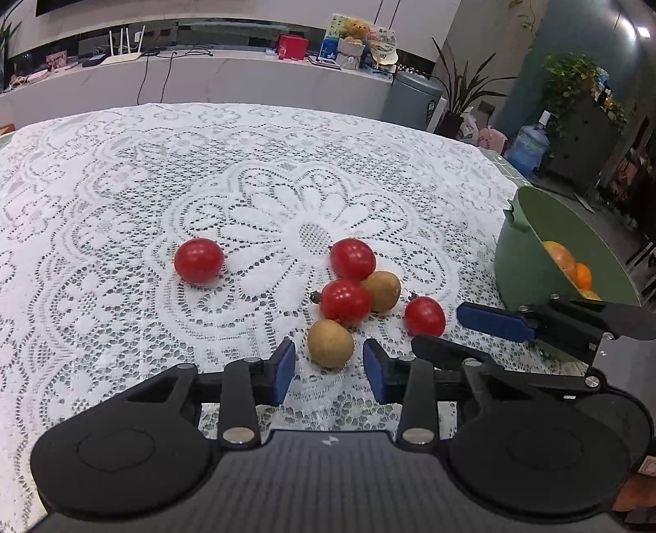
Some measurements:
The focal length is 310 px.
If the orange located at (556,250) stays put and the small tan fruit located at (331,345) is nudged sideways toward it, is the small tan fruit located at (331,345) nudged right or left?
Answer:
Right
If the orange located at (556,250) were moved to exactly where the small tan fruit located at (331,345) is, would it look bigger in the photo?
Answer:
Yes
For someone facing the lens head-on, which arm, right or left, could reach the green bowl located at (527,272) without crossing their body?
Answer:
Left
To look directly at the green bowl located at (527,272), should a person facing the camera head-on turn left or right?
Answer:
Left
Assuming identical actual sizes, which would cover more pixels: the orange located at (556,250) or the small tan fruit located at (331,345)?
Answer:
The small tan fruit
